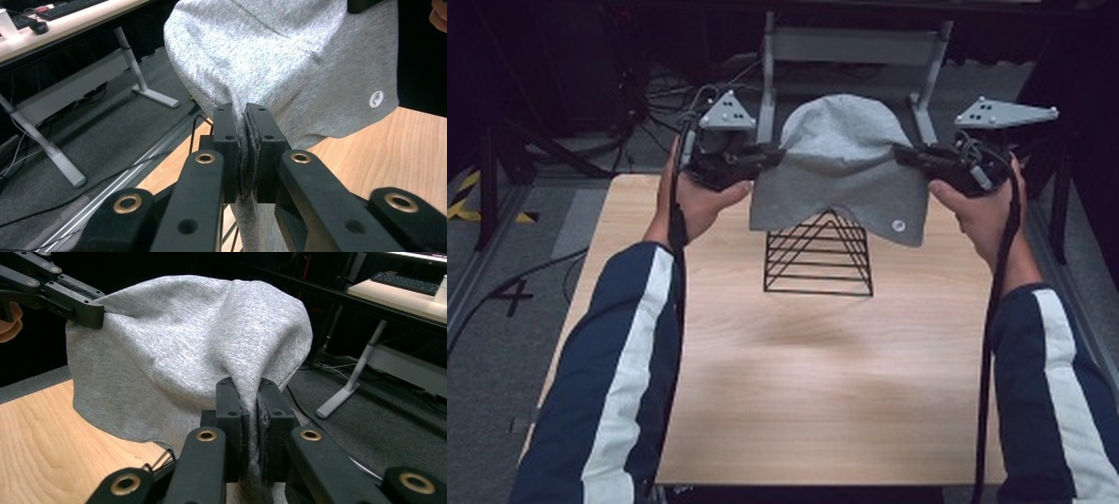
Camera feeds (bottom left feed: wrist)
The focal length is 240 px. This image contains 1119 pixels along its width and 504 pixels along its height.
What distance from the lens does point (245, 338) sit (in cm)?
12.9

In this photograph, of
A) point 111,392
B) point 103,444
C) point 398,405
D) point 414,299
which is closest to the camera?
point 111,392

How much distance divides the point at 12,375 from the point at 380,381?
2.445 m

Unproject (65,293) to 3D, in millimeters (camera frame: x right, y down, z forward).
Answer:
(-119, -64, 181)

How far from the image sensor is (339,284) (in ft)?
4.709

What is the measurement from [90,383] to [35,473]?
0.893ft

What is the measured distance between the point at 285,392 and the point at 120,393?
1.506 meters

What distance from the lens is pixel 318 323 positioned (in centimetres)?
188.6

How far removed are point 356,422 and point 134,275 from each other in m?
1.616

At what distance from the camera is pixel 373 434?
1.391 metres

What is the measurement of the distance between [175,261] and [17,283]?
5.165ft

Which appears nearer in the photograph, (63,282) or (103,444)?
(63,282)

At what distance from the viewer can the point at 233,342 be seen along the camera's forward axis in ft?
0.431

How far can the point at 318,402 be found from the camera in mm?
1564

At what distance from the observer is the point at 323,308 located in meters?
1.799

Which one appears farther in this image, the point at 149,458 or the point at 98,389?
the point at 149,458

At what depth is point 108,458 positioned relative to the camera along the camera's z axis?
405 mm

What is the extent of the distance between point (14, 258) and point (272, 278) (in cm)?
110.9

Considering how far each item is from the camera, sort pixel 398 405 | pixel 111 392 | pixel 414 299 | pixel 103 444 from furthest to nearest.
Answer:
pixel 398 405, pixel 414 299, pixel 103 444, pixel 111 392

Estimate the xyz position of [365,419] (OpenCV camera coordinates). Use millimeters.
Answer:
(883, 258, 1482)

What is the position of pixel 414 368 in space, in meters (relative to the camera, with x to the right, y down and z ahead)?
(1.099, -0.054, 1.372)

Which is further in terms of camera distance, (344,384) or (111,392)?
(344,384)

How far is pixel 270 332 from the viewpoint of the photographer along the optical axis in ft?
0.423
